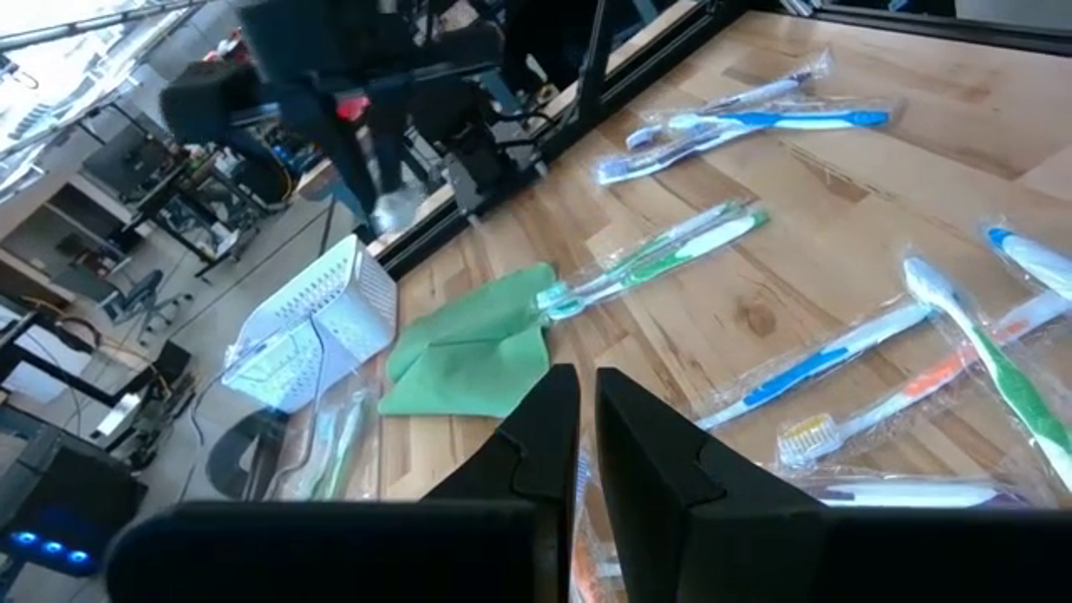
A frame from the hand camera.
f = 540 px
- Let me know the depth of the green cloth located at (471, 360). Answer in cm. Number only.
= 46.8
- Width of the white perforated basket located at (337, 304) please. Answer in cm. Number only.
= 20.5
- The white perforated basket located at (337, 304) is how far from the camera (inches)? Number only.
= 22.1
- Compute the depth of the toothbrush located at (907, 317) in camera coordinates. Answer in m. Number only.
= 0.280
